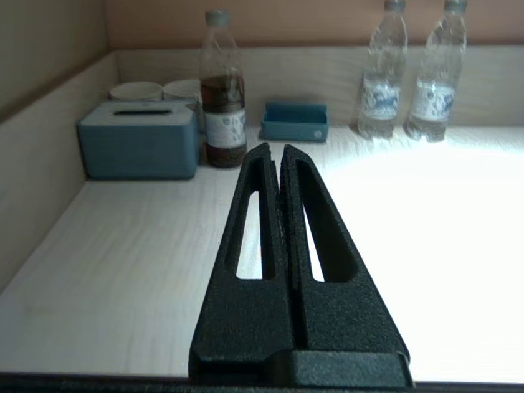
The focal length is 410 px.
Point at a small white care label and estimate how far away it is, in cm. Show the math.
Location: (226, 136)
Opposite edges: (205, 131), (244, 128)
Span in pixels = sqrt((244 - 205)^2 + (131 - 128)^2) = 39 px
Physical span: about 5.8 cm
Distance from the camera = focal length * physical span / span in pixels = 410 * 5.8 / 39 = 61.0 cm
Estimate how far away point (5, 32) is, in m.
0.436
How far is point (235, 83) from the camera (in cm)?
58.0
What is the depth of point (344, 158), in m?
0.661
